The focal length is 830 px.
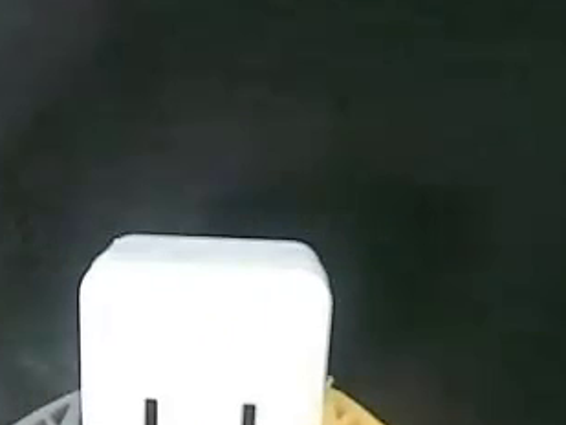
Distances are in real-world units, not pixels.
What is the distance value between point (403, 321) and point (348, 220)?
0.018m

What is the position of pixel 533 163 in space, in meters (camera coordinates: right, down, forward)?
(0.035, -0.007, 0.126)

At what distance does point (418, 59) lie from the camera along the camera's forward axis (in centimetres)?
12.4

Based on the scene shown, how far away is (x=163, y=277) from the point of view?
0.103 metres

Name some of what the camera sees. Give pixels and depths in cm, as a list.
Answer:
- white outlet socket (202, 359): 10.4 cm

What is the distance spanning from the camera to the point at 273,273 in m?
0.104

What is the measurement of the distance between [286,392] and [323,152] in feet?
0.126

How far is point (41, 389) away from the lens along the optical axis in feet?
0.443

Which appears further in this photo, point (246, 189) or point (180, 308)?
point (246, 189)

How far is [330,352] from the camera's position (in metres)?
0.132

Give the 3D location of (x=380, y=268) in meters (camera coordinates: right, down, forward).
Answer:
(0.015, 0.009, 0.129)

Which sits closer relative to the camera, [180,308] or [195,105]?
[180,308]

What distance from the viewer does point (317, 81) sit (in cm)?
12.5

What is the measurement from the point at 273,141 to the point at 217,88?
1.2 cm

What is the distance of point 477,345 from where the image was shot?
13.1 centimetres

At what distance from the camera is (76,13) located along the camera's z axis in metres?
0.124

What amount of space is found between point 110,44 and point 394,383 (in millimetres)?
68
